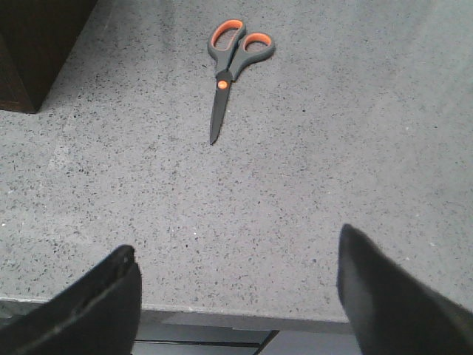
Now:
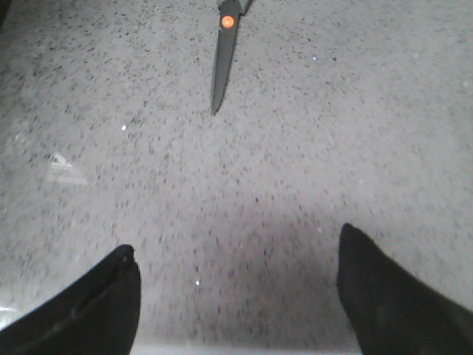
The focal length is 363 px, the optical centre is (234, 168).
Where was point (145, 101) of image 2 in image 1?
[159, 135]
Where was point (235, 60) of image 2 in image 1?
[228, 110]
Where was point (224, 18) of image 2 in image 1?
[219, 82]
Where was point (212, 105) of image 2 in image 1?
[210, 138]
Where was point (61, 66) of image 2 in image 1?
[95, 112]
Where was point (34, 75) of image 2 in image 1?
[74, 117]
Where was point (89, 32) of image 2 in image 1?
[117, 90]
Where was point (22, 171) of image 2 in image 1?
[60, 181]
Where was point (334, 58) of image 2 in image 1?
[303, 110]
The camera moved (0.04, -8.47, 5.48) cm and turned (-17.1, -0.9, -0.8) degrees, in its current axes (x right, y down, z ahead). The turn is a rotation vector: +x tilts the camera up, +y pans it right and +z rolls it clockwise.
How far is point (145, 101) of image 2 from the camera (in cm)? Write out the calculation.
In image 1: (159, 135)
Lens distortion: small
Corrected for the turn = (159, 135) rotated by (17.1, 0.9, 0.8) degrees = (161, 18)
Shift in y = 18 - 101 = -83 px
Pixels from centre = 18 - 168 = -150 px
Depth = (focal length * move down - pixels from centre * move ahead) / shift = (363 * (-8.47) - (-150) * 5.48) / (-83) = (-3074.61 - (-822)) / (-83) = -2252.61 / (-83) = 27.1 cm
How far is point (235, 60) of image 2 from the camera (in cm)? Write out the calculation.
In image 1: (228, 110)
Lens distortion: small
Corrected for the turn = (228, 110) rotated by (17.1, 0.9, 0.8) degrees = (235, -10)
Shift in y = -10 - 60 = -70 px
Pixels from centre = -10 - 168 = -178 px
Depth = (focal length * move down - pixels from centre * move ahead) / shift = (363 * (-8.47) - (-178) * 5.48) / (-70) = (-3074.61 - (-975.44)) / (-70) = -2099.17 / (-70) = 30.0 cm
